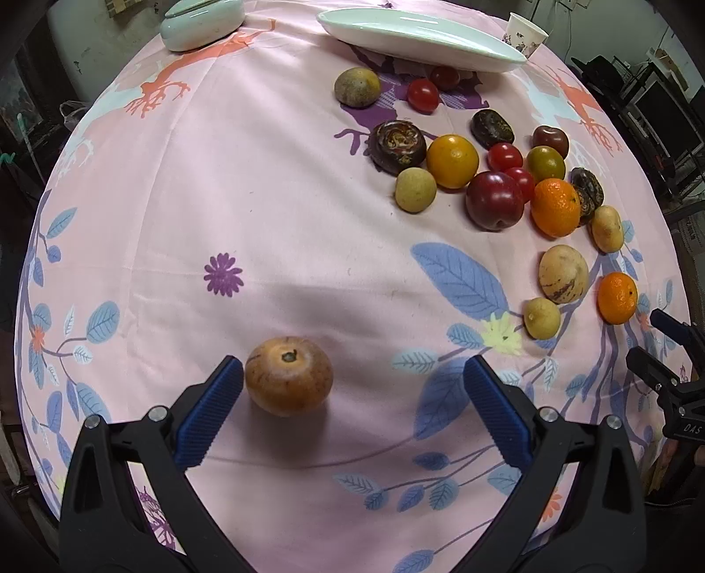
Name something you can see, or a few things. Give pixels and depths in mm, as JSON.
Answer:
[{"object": "counter", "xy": [264, 220], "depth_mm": 161}, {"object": "brown round fruit", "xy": [289, 376], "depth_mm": 109}]

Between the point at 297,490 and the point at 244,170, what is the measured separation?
0.21 m

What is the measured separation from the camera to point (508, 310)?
15.6 centimetres

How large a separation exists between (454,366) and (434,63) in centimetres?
26.6

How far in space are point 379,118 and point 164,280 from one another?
202 millimetres

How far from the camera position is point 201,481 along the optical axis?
0.11 m

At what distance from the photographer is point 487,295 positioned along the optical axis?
15.7 centimetres

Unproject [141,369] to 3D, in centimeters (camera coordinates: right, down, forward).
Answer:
(-13.4, 5.6, 12.6)

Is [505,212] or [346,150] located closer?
[505,212]

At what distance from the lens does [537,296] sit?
0.527 ft

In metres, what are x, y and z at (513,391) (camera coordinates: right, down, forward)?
(0.056, 0.039, 0.077)

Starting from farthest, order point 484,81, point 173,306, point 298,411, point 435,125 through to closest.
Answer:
point 484,81 > point 435,125 > point 173,306 > point 298,411

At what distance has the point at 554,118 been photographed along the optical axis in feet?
0.76

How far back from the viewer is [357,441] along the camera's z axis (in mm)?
127

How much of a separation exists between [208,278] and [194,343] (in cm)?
3.9

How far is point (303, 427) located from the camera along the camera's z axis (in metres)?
0.13

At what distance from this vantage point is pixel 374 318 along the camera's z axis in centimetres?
14.8

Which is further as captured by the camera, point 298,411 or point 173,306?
point 173,306
